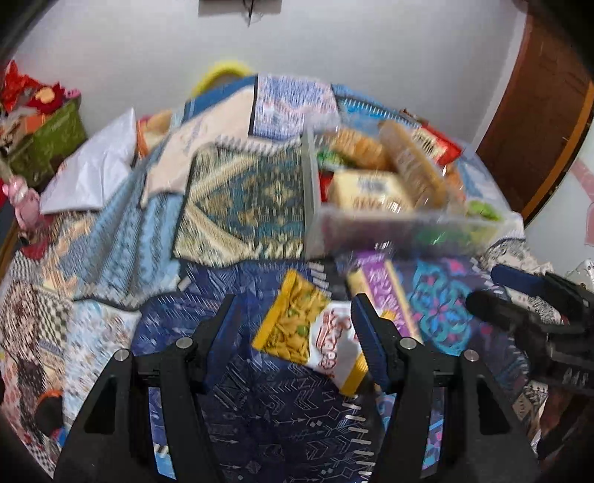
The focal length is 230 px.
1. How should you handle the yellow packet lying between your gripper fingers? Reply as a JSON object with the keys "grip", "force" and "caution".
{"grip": "pinch across the narrower side", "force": "light", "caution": "avoid crushing the contents or tearing the wrapper"}
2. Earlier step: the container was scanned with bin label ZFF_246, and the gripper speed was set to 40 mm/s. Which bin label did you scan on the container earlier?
Bin label ZFF_246
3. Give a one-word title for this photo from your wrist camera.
Snacks
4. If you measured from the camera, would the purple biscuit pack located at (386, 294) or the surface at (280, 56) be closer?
Of the two, the purple biscuit pack located at (386, 294) and the surface at (280, 56), the one nearest the camera is the purple biscuit pack located at (386, 294).
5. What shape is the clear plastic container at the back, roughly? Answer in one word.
Rectangular
